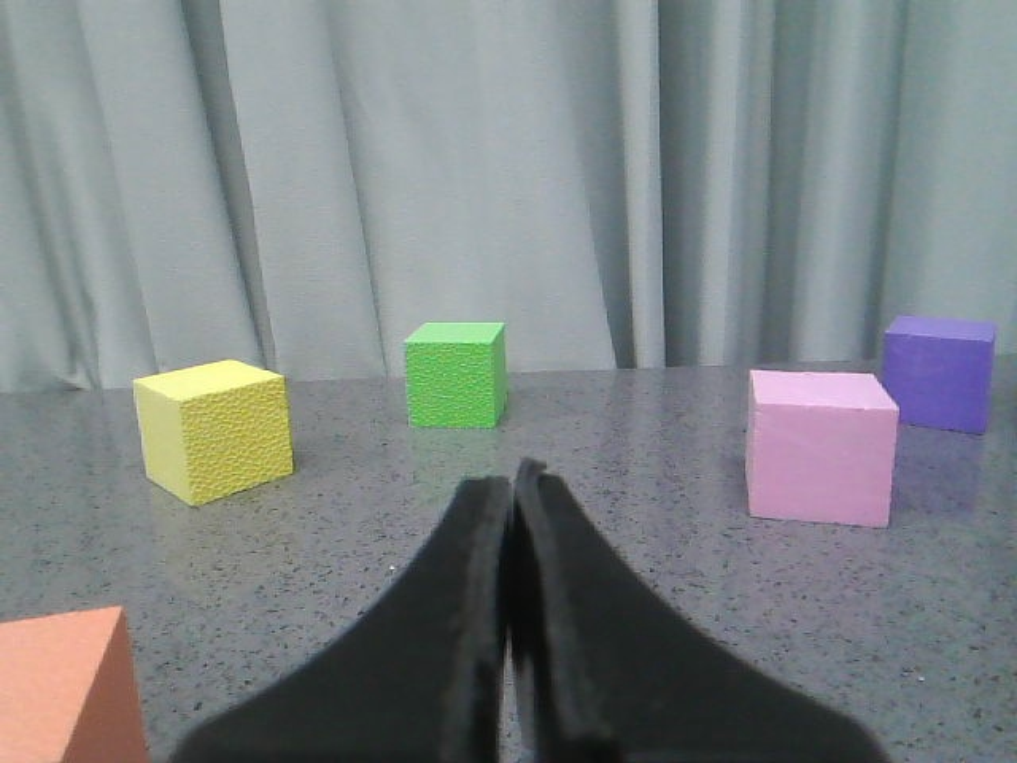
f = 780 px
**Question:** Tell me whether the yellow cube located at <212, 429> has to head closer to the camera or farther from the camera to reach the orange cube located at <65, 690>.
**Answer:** closer

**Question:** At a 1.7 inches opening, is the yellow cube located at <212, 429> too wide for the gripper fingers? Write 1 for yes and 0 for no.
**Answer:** 1

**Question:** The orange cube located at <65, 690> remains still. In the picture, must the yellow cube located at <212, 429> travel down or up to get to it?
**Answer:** down

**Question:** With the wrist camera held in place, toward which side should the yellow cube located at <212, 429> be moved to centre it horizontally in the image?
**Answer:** right

